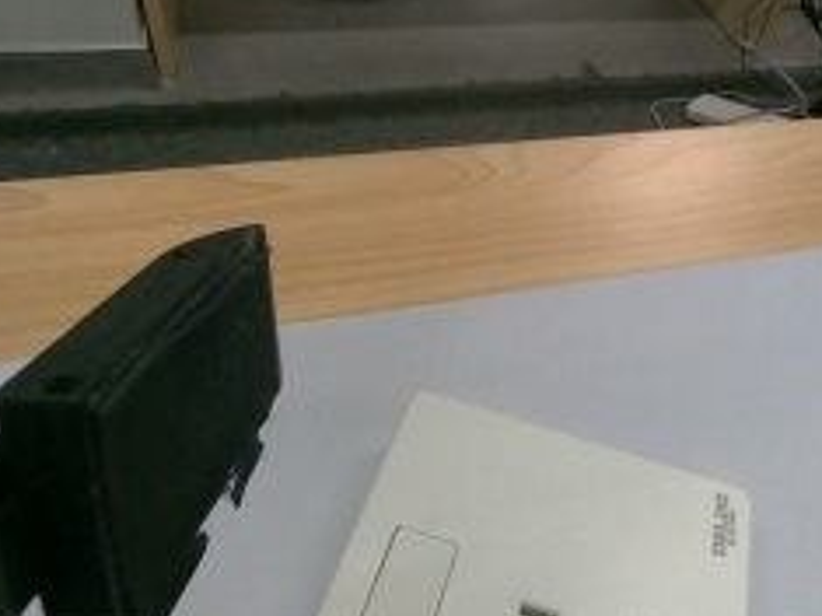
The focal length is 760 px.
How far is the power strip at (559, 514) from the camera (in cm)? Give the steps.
True span ≈ 8.8 cm
Opposite edges: (362, 514), (750, 514)
Span in the image = 750 − 362 = 388 px
Depth = focal length × true span / span in the image = 760 × 8.8 / 388 = 17.2 cm
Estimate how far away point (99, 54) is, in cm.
126.3
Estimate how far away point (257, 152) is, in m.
1.232
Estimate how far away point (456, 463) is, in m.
0.174
